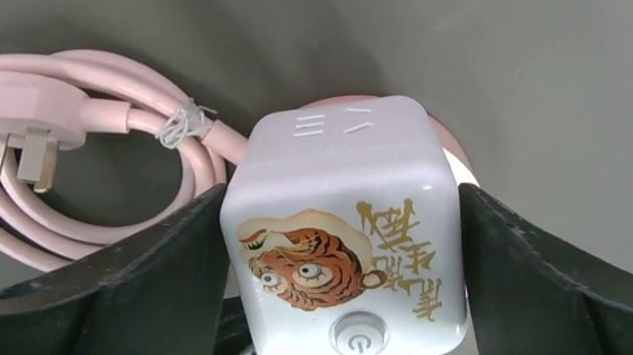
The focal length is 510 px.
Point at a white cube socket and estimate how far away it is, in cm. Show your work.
Location: (339, 218)
Endpoints: (230, 251), (459, 220)
Span in pixels = √((459 - 230)² + (251 - 220)²) = 231 px
Real span ≈ 5.4 cm
Distance from the camera = focal length · real span / span in pixels = 510 · 5.4 / 231 = 11.9 cm
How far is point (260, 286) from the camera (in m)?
0.123
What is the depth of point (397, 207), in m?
0.115
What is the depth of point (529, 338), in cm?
8.7
